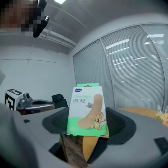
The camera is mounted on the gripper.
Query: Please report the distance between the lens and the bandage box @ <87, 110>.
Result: 8.2 cm
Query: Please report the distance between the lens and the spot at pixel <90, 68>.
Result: 121.9 cm
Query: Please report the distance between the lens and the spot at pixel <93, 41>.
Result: 102.7 cm
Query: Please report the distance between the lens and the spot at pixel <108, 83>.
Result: 97.4 cm
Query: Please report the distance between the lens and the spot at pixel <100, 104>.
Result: 8.6 cm
